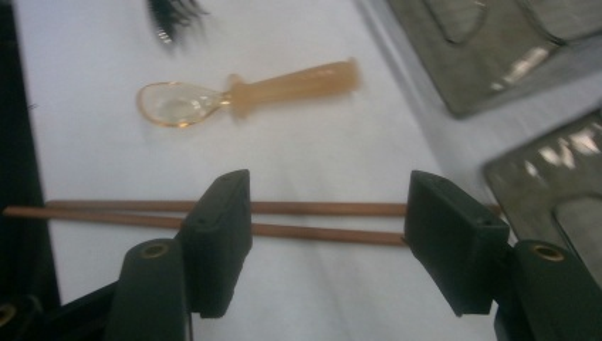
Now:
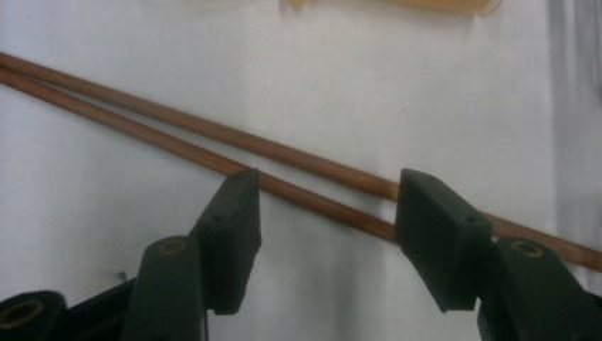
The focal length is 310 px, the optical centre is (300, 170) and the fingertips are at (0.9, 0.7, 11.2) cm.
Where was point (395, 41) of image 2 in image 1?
[310, 119]
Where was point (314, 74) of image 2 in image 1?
[266, 153]
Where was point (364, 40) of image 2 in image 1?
[290, 124]
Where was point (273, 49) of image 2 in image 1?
[236, 146]
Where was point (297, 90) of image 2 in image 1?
[258, 166]
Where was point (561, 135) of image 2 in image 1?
[432, 141]
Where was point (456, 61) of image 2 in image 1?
[351, 119]
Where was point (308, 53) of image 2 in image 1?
[259, 142]
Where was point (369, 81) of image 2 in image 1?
[302, 147]
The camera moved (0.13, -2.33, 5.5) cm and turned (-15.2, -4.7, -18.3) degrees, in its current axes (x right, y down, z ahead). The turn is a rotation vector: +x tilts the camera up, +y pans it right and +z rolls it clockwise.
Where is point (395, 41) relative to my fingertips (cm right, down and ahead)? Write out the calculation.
Same point in image 1: (310, 119)
Lens distortion: small
Without the rotation = (310, 119) rotated by (15.2, 4.7, 18.3) degrees = (368, 40)
Disparity in x = 368 - 395 = -27 px
Pixels from centre = 368 - 300 = 68 px
Depth = (focal length * move right - pixels from centre * move ahead) / disparity = (310 * 0.13 - 68 * 5.5) / (-27) = (40.3 - 374) / (-27) = -333.7 / (-27) = 12.4 cm
Right of the camera = (x - centre x) * depth / focal length = (395 - 300) * 12.4 / 310 = 3.8 cm
Down from the camera = (y - centre y) * depth / focal length = (41 - 170) * 12.4 / 310 = -5.2 cm
From the fingertips = (right, down, depth) - fingertips = (3.8, -5.2, 12.4) - (0.9, 0.7, 11.2) = (2.9, -5.9, 1.2) cm
Between the fingers? no
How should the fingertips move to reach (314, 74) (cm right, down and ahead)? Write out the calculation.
Same point in image 1: (266, 153)
Lens distortion: small
Without the rotation = (266, 153) rotated by (15.2, 4.7, 18.3) degrees = (311, 63)
Disparity in y = 63 - 74 = -11 px
Pixels from centre = 63 - 170 = -107 px
Depth = (focal length * move down - pixels from centre * move ahead) / disparity = (310 * (-2.33) - (-107) * 5.5) / (-11) = (-722.3 - (-588.5)) / (-11) = -133.8 / (-11) = 12.2 cm
Right of the camera = (x - centre x) * depth / focal length = (314 - 300) * 12.2 / 310 = 0.6 cm
Down from the camera = (y - centre y) * depth / focal length = (74 - 170) * 12.2 / 310 = -3.8 cm
From the fingertips = (right, down, depth) - fingertips = (0.6, -3.8, 12.2) - (0.9, 0.7, 11.2) = (-0.3, -4.5, 1.0) cm
Between the fingers? no
